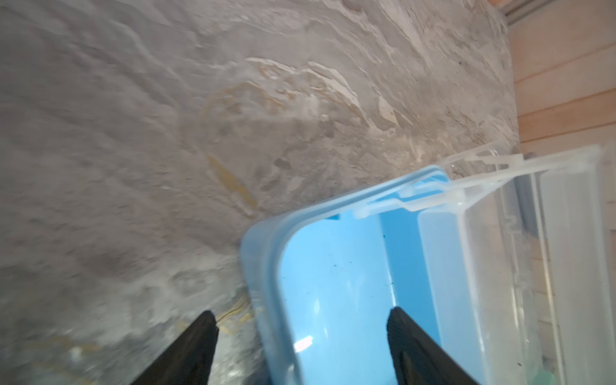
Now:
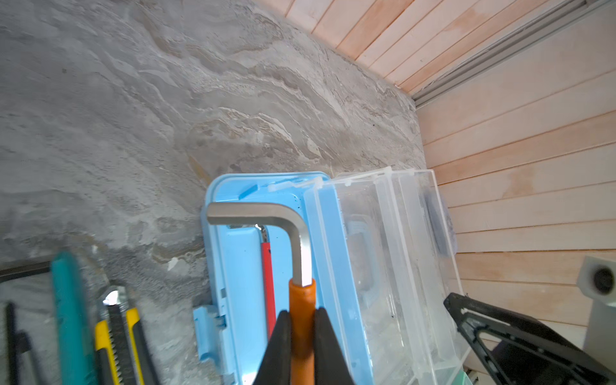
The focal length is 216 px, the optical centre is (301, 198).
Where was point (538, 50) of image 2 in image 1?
out of view
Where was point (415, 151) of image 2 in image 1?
[506, 96]
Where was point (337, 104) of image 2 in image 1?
[414, 34]
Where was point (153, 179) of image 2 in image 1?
[155, 209]
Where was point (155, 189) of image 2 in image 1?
[161, 227]
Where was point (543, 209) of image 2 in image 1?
out of view
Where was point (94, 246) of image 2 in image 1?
[75, 350]
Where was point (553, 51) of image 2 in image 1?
out of view
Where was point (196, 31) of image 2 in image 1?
out of view
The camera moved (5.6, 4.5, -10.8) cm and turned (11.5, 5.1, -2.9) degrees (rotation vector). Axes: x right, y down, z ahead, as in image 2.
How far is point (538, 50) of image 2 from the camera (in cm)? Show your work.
In image 1: out of view, so can't triangulate
Estimated depth ≈ 49.2 cm
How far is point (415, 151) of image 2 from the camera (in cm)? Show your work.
In image 1: (506, 96)
Lens distortion: small, but non-square pixels can throw off triangulation
Estimated depth ≈ 59.0 cm
